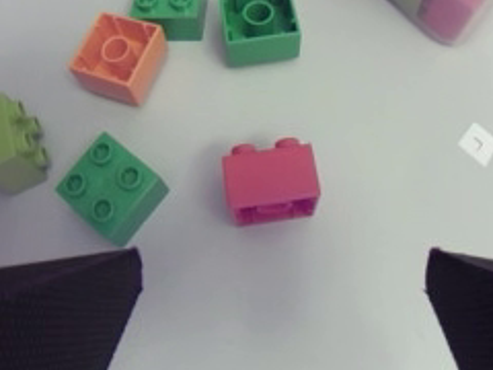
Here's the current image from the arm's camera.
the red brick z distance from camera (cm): 15.8
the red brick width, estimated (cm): 3.2
